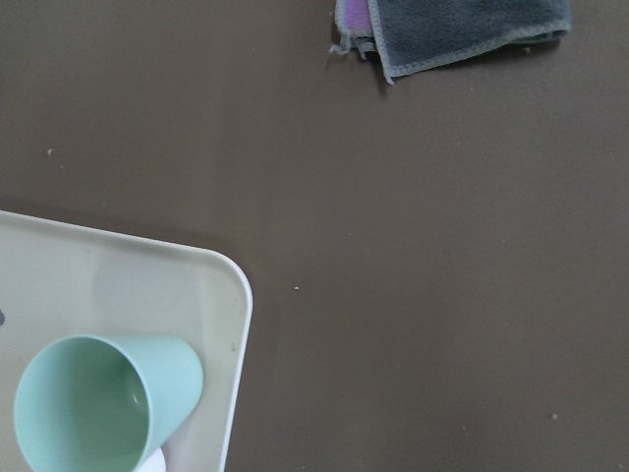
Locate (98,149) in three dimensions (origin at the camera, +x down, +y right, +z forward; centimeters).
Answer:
(-5.9, -15.2, 31.9)

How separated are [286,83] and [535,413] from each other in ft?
0.809

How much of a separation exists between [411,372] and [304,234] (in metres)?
0.105

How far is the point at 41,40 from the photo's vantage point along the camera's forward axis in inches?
13.05

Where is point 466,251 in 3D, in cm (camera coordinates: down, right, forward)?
(1.0, 8.8, 26.6)

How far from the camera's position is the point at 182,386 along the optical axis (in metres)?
0.270

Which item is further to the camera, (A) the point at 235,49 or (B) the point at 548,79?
(A) the point at 235,49

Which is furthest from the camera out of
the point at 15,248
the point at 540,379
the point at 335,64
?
the point at 15,248

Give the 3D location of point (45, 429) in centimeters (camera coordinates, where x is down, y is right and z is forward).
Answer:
(10.3, -14.2, 23.9)

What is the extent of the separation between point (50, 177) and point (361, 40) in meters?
0.237

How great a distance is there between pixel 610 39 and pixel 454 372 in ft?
0.680

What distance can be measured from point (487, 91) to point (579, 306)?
13.2 centimetres

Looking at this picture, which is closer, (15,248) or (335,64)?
(335,64)

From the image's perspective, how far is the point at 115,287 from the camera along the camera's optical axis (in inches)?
12.27

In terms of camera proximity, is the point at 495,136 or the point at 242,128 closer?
the point at 495,136

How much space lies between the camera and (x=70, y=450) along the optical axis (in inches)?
9.55

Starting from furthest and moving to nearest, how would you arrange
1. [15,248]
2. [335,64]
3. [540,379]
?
[15,248], [335,64], [540,379]

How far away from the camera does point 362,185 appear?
0.916 ft

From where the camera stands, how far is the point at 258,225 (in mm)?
293

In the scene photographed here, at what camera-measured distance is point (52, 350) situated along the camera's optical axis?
0.238m

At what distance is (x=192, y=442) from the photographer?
296 mm

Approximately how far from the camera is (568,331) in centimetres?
25.3

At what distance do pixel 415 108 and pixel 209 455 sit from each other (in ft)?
0.834
